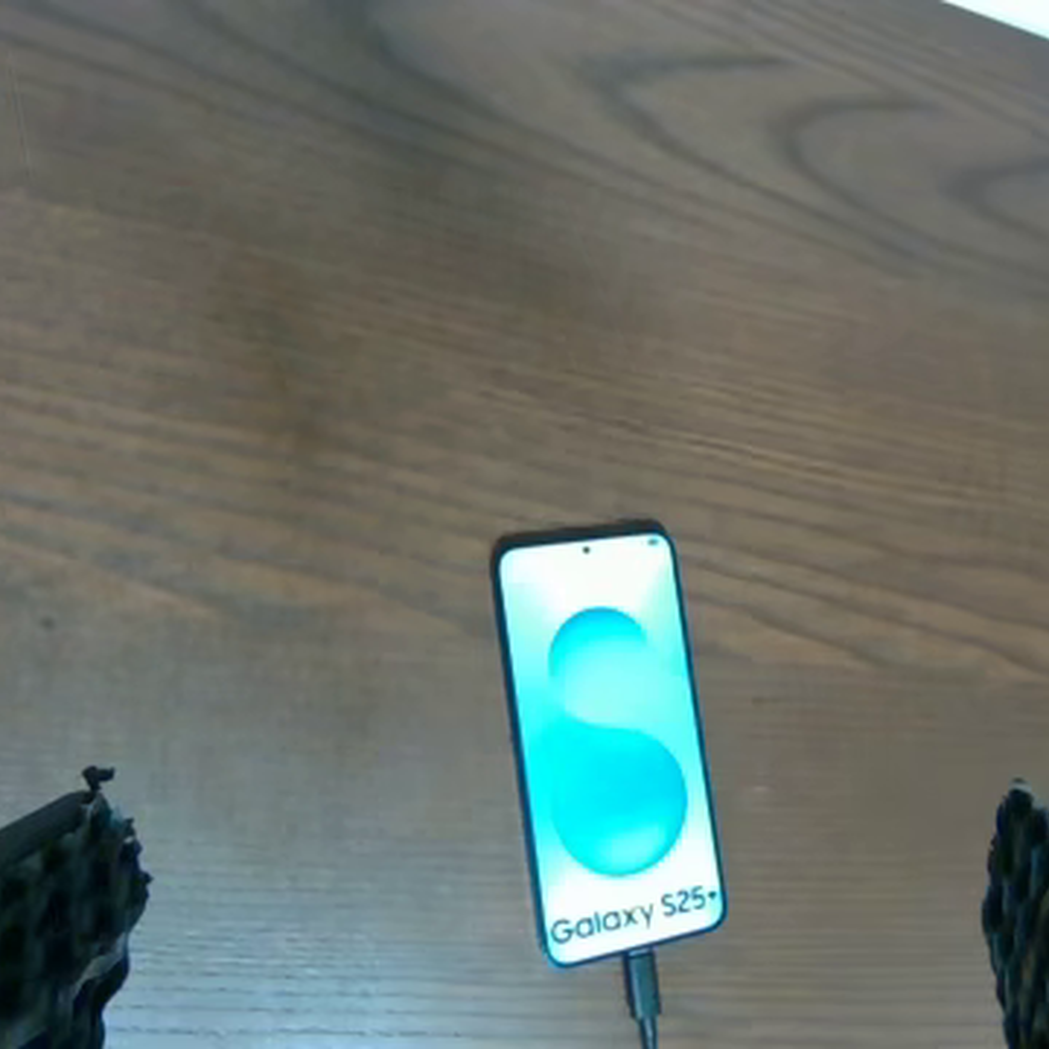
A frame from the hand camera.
| the phone width across | 7.5 centimetres |
| length estimate for the phone | 16.0 centimetres |
